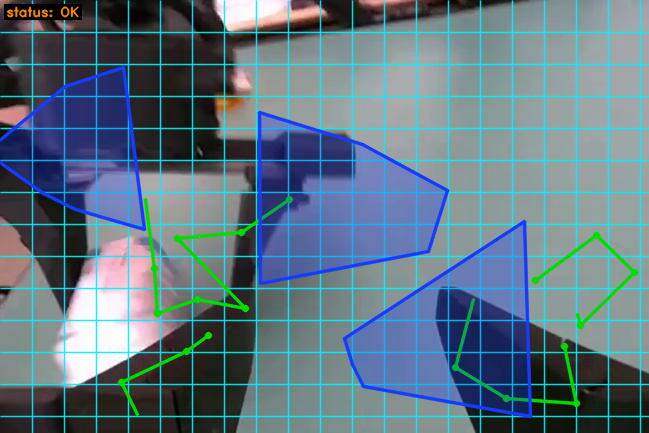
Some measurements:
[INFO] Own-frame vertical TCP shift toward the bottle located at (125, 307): down
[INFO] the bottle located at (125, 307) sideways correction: left: 3.3 inches
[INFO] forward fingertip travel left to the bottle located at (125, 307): 2.0 inches
